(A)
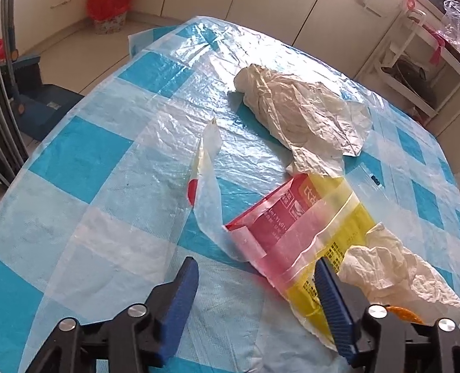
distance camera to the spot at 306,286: 5.0 in
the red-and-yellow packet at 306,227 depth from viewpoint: 5.7 in
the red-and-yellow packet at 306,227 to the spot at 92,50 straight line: 48.4 in
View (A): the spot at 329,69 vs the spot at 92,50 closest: the spot at 329,69
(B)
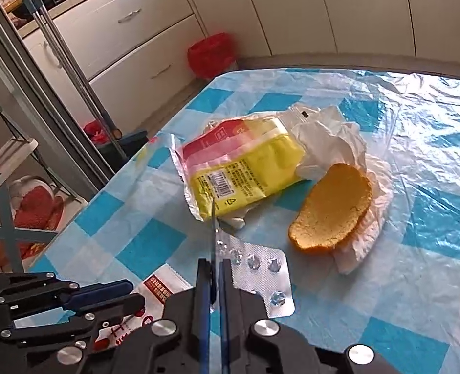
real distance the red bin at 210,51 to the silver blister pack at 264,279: 56.3 in
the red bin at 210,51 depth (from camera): 54.4 in
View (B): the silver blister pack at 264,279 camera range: 5.7 in
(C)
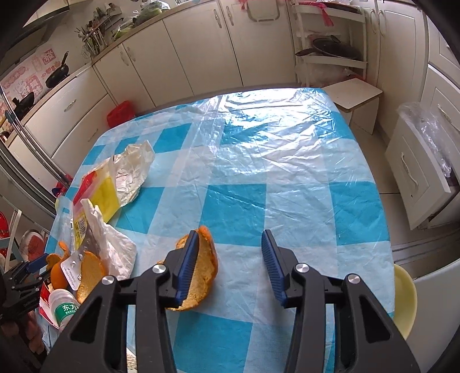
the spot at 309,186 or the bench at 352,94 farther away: the bench at 352,94
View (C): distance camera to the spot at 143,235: 6.1 in
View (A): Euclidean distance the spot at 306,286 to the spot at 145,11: 60.1 in
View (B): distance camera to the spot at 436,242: 6.6 in
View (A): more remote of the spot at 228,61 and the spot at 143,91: the spot at 228,61
